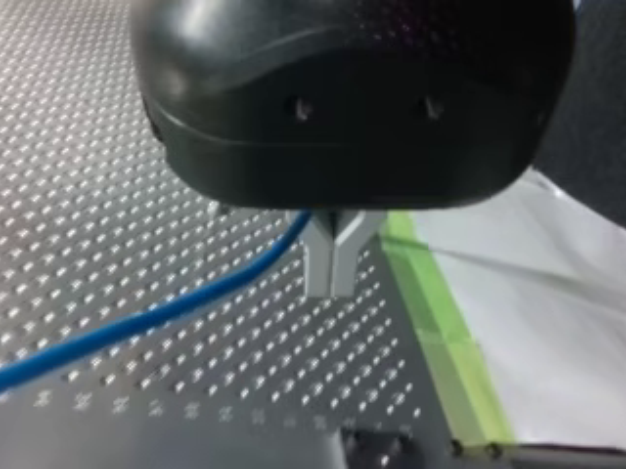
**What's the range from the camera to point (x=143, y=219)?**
It's 452 millimetres away.

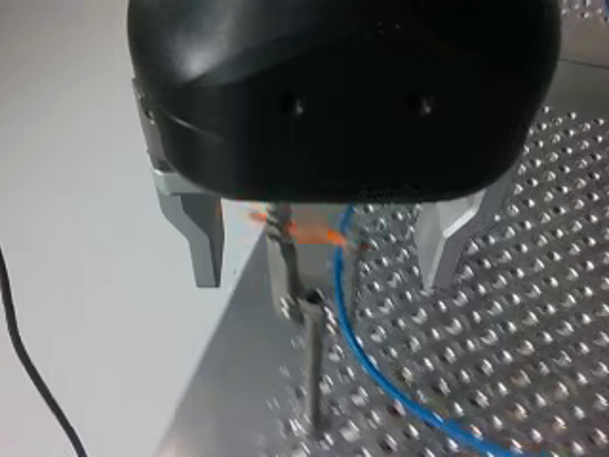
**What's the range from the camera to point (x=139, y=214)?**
It's 423 millimetres away.

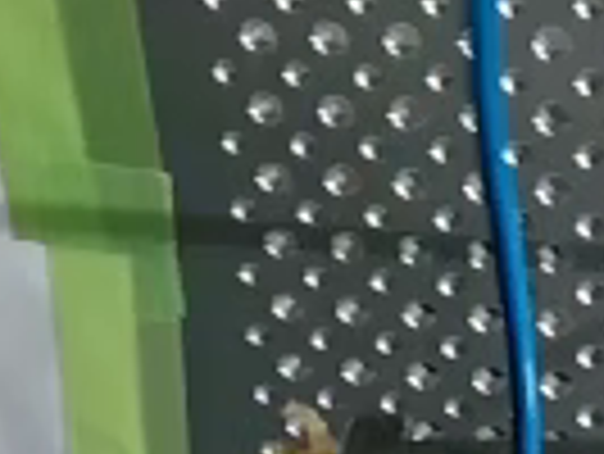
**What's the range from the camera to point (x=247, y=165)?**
It's 391 millimetres away.

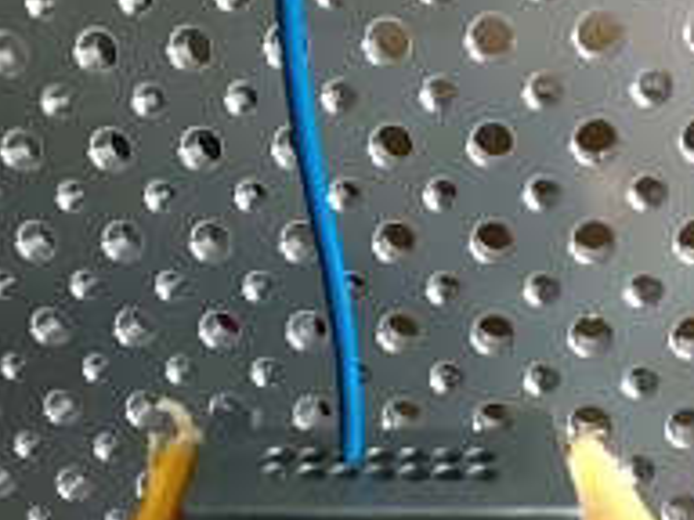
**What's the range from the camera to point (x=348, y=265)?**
It's 229 millimetres away.

